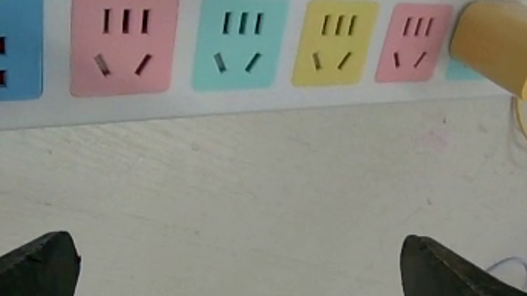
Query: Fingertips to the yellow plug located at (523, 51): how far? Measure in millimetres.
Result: 151mm
